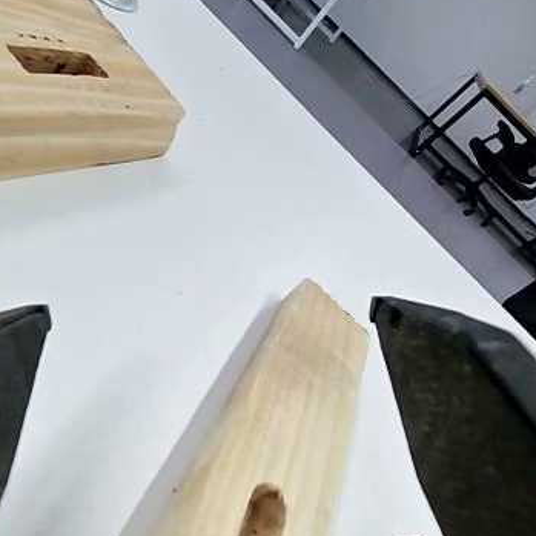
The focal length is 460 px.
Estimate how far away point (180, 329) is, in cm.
17.2
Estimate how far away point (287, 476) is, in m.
0.130
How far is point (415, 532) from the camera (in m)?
0.178
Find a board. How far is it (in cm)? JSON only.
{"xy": [248, 522], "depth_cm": 11.9}
